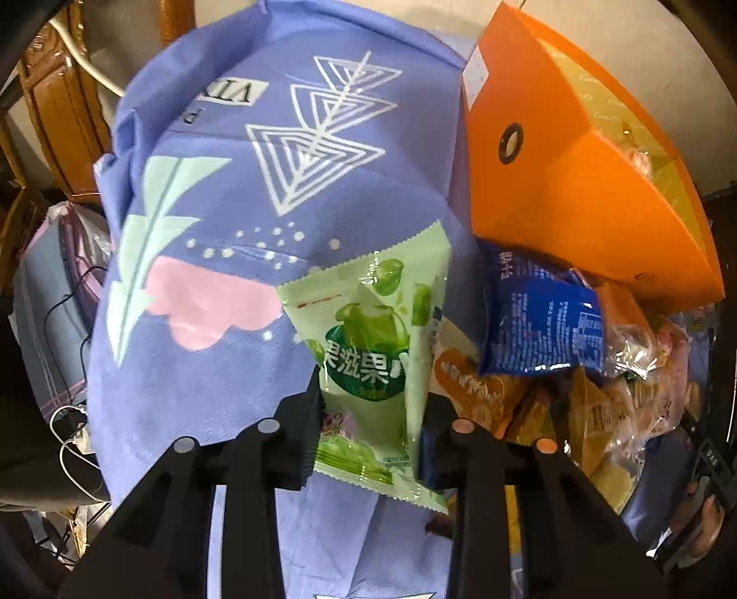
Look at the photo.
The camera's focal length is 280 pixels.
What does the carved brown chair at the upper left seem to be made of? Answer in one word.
Wood
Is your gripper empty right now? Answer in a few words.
No, it's holding a packet.
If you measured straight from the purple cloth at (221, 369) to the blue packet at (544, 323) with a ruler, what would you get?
Roughly 7.1 in
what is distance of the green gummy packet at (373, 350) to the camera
Roughly 3.5 in
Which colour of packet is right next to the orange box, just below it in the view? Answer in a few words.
The dark blue one
